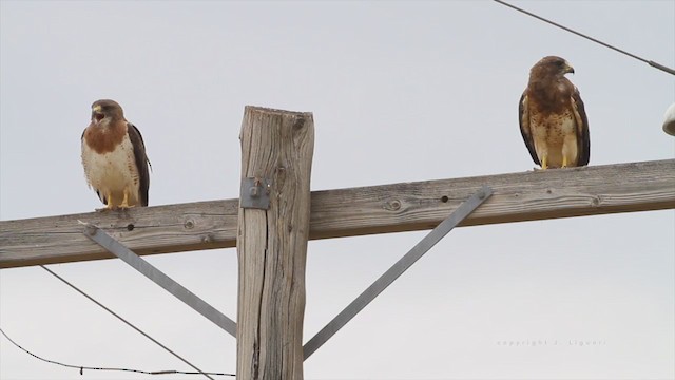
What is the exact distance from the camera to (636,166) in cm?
991

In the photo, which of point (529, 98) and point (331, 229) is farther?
point (529, 98)

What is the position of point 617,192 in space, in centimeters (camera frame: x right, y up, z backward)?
(113, -1, -993)

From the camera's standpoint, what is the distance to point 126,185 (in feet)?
52.6

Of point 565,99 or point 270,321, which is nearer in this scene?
point 270,321

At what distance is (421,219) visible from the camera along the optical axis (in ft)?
33.8

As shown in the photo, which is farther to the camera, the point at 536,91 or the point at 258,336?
the point at 536,91

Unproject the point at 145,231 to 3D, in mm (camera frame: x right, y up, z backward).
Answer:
(-868, -188, -11094)

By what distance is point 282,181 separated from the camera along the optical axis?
33.2 feet

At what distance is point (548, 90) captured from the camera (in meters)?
15.7

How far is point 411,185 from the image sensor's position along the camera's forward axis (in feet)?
34.1

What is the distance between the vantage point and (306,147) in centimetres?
1023

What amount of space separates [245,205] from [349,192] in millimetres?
573

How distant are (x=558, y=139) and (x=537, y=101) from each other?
0.28m

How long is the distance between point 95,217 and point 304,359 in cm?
178

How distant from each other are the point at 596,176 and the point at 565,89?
5701 mm

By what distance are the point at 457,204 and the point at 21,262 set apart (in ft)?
8.18

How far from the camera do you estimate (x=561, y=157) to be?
16.0m

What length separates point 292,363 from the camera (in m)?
9.70

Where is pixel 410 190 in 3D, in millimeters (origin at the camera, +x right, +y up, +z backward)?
(310, -2, -10391)

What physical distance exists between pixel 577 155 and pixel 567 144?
17 cm
